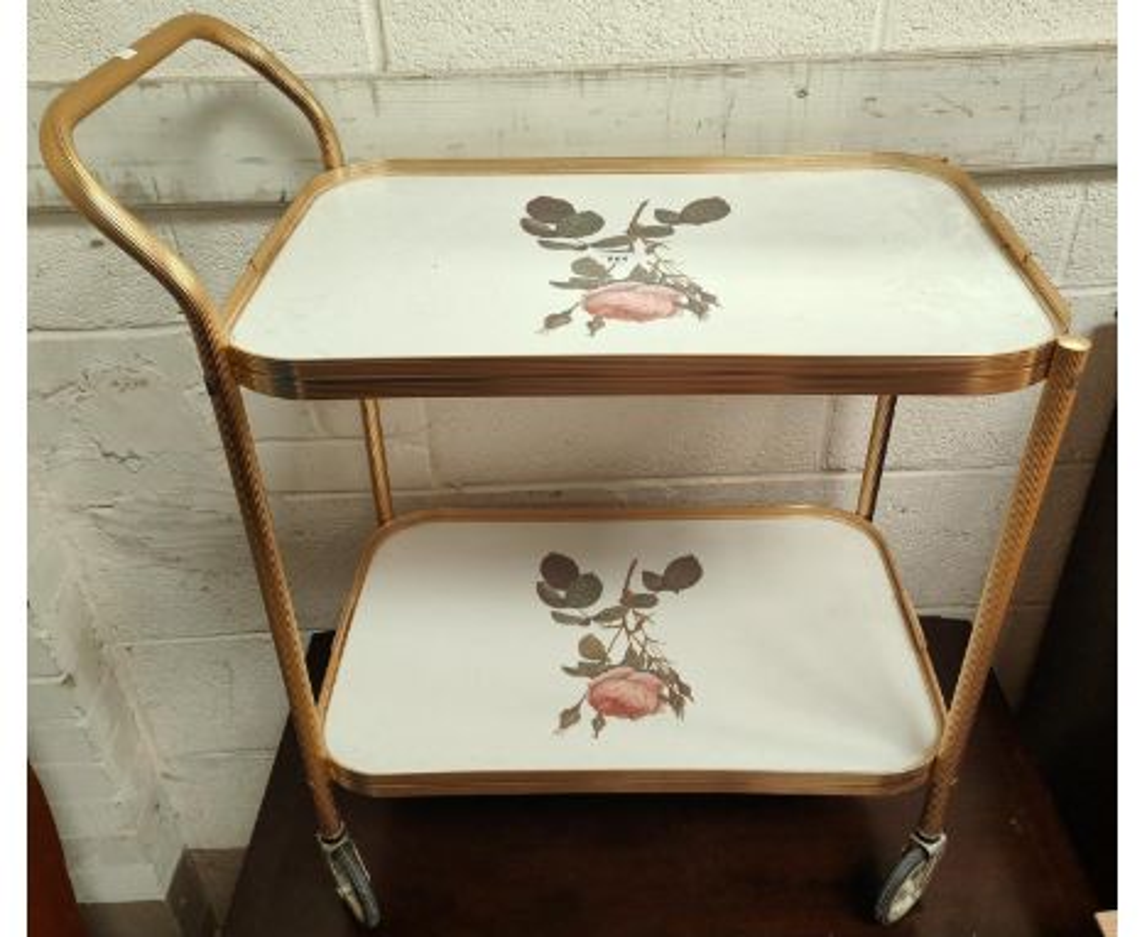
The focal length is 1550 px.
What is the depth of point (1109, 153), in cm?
140.9
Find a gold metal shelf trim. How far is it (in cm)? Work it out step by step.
Pixel: (645, 369)
Opposite edges: (226, 317), (1064, 310)
Apparent span = √((1064 - 226)² + (317 - 310)²) = 838 px
Actual span ≈ 58.2 cm
Depth = focal length × actual span / apparent span = 1550 × 58.2 / 838 = 107.6 cm
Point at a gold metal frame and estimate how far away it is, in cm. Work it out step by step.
Pixel: (555, 383)
Opposite edges: (55, 177), (1033, 523)
Apparent span = √((1033 - 55)² + (523 - 177)²) = 1037 px
Actual span ≈ 72.2 cm
Depth = focal length × actual span / apparent span = 1550 × 72.2 / 1037 = 107.9 cm
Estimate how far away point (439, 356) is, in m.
1.077
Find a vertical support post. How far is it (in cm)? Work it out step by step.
Pixel: (268, 575)
Opposite edges: (209, 334), (336, 835)
Apparent span = √((336 - 209)² + (835 - 334)²) = 517 px
Actual span ≈ 38.6 cm
Depth = focal length × actual span / apparent span = 1550 × 38.6 / 517 = 115.7 cm
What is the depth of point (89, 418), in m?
1.533
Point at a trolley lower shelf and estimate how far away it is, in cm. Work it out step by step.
Pixel: (631, 656)
Opposite edges: (336, 656), (925, 656)
Apparent span = 925 - 336 = 589 px
Actual span ≈ 52.3 cm
Depth = focal length × actual span / apparent span = 1550 × 52.3 / 589 = 137.6 cm
